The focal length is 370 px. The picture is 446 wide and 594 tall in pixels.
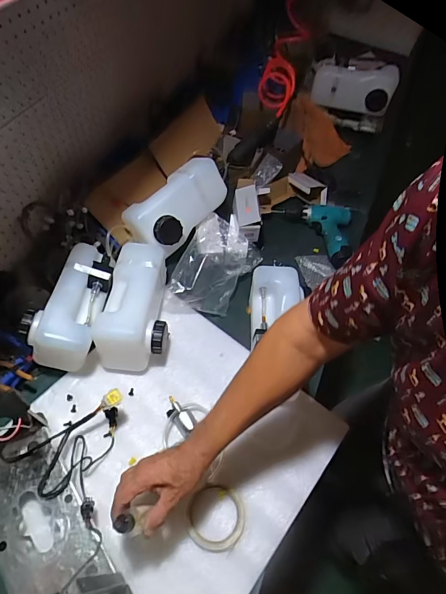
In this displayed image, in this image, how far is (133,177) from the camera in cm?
95.4

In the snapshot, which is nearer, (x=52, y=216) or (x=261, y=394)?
(x=261, y=394)

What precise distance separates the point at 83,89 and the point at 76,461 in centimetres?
84.0

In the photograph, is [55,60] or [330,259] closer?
[55,60]

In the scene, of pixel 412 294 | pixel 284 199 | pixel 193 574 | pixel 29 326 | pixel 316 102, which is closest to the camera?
pixel 412 294

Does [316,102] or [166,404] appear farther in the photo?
[316,102]

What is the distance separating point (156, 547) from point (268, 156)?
964 mm

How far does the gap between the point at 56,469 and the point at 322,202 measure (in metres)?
0.898

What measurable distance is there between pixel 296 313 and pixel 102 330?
1.231ft

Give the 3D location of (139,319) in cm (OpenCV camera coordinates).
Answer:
(-15.6, 4.2, 69.1)

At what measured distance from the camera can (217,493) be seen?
636mm

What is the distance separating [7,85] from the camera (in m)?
0.686

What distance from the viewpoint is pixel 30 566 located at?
55.7cm

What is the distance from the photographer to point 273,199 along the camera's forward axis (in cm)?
107.9

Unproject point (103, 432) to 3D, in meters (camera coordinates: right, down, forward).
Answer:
(-0.227, 0.256, 0.699)

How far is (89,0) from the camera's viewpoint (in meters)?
0.756

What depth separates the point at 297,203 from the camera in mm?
1075

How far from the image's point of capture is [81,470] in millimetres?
653

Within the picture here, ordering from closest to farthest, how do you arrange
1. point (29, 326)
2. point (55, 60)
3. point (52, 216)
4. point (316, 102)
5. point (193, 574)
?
point (193, 574), point (29, 326), point (55, 60), point (52, 216), point (316, 102)

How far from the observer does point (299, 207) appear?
3.468 feet

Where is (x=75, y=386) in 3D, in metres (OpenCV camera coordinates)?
(-0.300, 0.182, 0.748)

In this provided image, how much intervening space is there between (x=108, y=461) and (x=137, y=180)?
0.669 m

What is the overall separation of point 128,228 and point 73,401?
38.9cm
